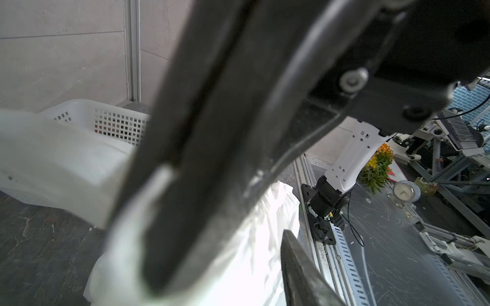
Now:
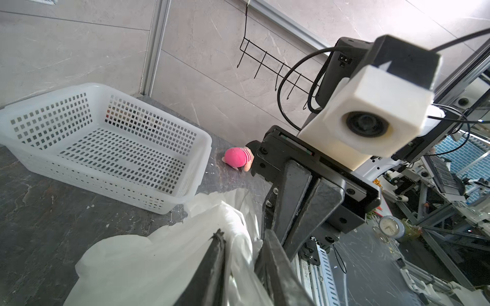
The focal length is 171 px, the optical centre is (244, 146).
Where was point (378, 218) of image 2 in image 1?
[392, 184]
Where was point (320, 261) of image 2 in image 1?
[335, 239]
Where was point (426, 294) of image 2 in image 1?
[449, 253]
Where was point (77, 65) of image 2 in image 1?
[53, 83]
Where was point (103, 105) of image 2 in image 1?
[90, 120]
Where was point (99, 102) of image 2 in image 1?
[84, 119]
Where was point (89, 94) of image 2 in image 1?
[71, 113]
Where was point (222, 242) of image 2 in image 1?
moved
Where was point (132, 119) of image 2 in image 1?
[122, 130]
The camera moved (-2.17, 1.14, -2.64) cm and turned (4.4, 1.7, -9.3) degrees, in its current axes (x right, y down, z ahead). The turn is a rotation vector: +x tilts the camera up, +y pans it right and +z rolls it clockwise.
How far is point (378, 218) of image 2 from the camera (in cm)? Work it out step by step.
Match in image 1: (392, 184)
Lens distortion: small
Without the rotation = (392, 184) rotated by (-4.4, -1.7, 9.3) degrees = (378, 220)
Shift in y = 220 - 218 = 2 px, too small to triangulate
Estimated depth: about 91.9 cm
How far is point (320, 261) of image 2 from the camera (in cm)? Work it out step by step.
Match in image 1: (335, 239)
Lens distortion: small, but non-square pixels can throw off triangulation
Estimated depth: about 49.9 cm
